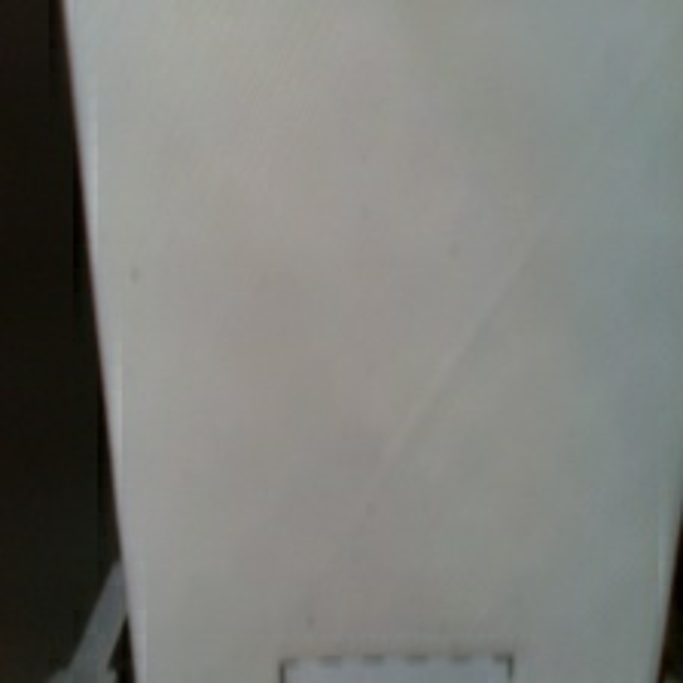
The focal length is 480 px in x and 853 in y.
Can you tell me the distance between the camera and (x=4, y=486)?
0.638ft
